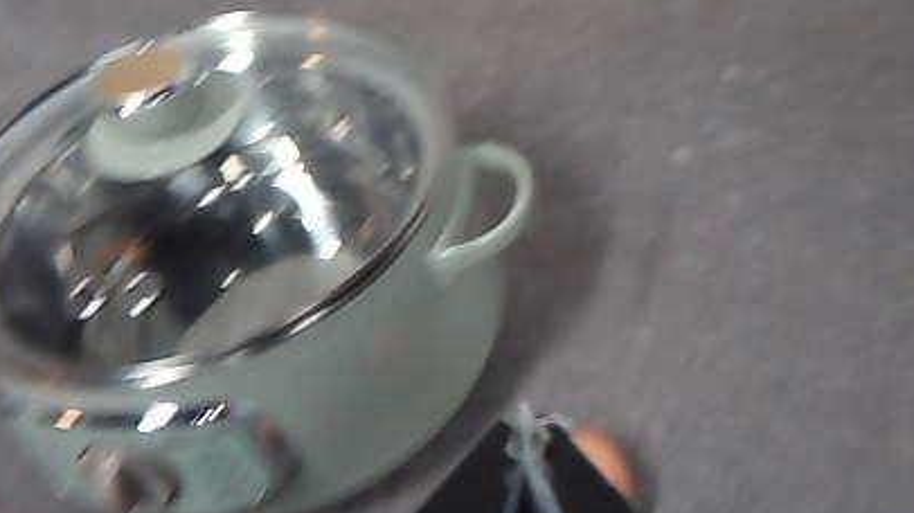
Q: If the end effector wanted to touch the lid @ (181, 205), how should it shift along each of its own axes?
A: 7.3 inches to the left / 3.9 inches down / 15.3 inches forward
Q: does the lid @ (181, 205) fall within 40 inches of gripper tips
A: yes
